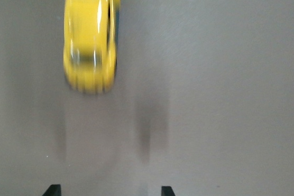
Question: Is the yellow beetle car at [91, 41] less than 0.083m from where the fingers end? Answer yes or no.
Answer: No.

